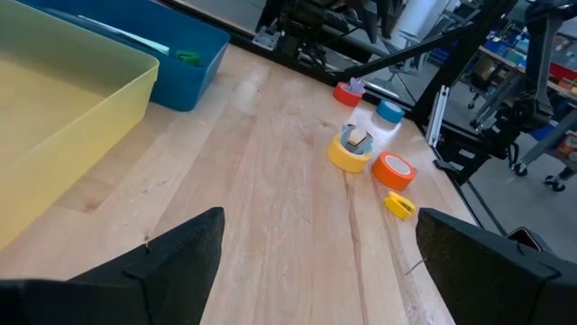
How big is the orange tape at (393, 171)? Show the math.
Physical size ≈ 5.9 cm
Edge pixels: (377, 159), (409, 184)
Size in pixels = sqrt((409 - 377)^2 + (184 - 159)^2) = 41 px
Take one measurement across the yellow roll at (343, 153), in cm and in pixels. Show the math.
Physical size ≈ 5.8 cm
Edge pixels: (329, 145), (364, 166)
Size in pixels = sqrt((364 - 329)^2 + (166 - 145)^2) = 41 px
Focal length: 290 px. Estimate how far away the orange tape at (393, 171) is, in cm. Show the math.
Depth = focal length * physical size / size in pixels = 290 * 5.9 / 41 = 41.7 cm
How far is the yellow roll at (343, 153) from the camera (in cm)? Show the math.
Depth = focal length * physical size / size in pixels = 290 * 5.8 / 41 = 41.0 cm
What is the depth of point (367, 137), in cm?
42.0
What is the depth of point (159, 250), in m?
0.071
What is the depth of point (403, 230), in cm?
36.2
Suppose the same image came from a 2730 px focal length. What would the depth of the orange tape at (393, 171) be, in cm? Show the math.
Depth = focal length * physical size / size in pixels = 2730 * 5.9 / 41 = 392.9 cm
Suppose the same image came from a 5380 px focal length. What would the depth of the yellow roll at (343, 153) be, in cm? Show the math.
Depth = focal length * physical size / size in pixels = 5380 * 5.8 / 41 = 761.1 cm
